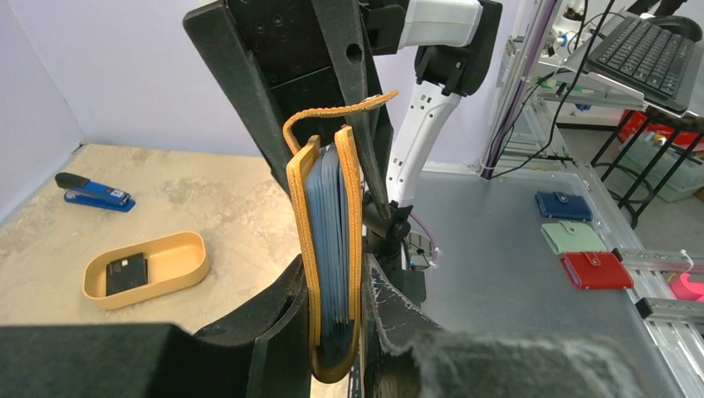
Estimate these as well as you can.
distance the surface at (136,31) and the surface at (105,240)
Give it in cm. No need to be exact.
Answer:
about 43 cm
Give the depth of the surface at (105,240) relative to the camera. Give it in cm. No need to be exact.
Answer:
about 69 cm
Please verify whether the lens is less than 200 cm from the surface at (139,170). (yes/no)
Answer:
yes
How far away from the viewer does the surface at (471,293) sit in cm? No need to be exact.
Answer:
about 64 cm
Which is closest to the camera between the surface at (339,186) and the surface at (554,320)?
Answer:
the surface at (339,186)
Nearer to camera: the surface at (60,304), or the surface at (136,31)?
Answer:
the surface at (60,304)
Determine the distance from the surface at (60,304) to the surface at (139,170). Give it in cm. No need to be exact.
Answer:
about 35 cm
